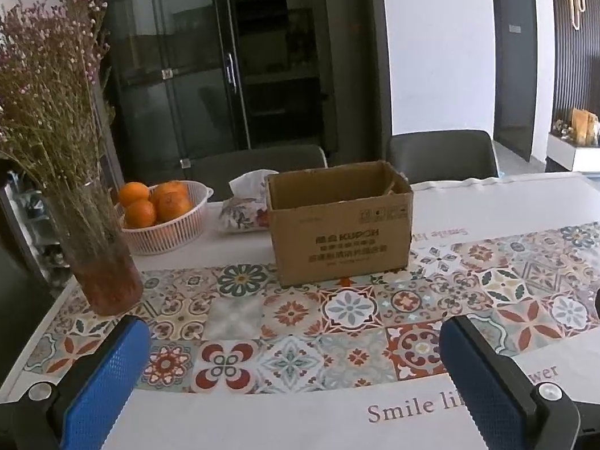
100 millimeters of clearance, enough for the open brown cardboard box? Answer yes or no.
no
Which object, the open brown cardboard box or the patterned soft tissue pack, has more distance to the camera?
patterned soft tissue pack
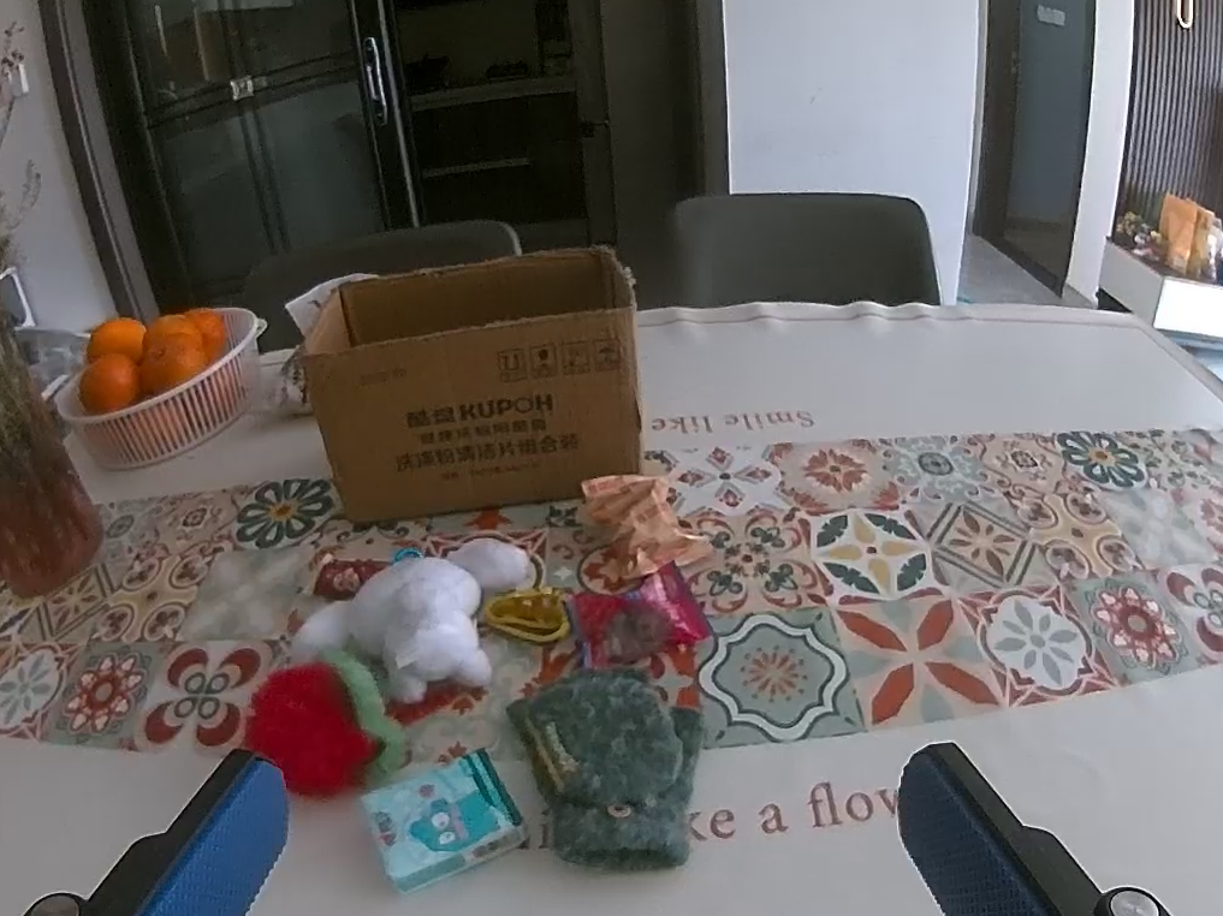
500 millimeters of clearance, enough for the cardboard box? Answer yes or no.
yes
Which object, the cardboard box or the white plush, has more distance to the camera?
cardboard box
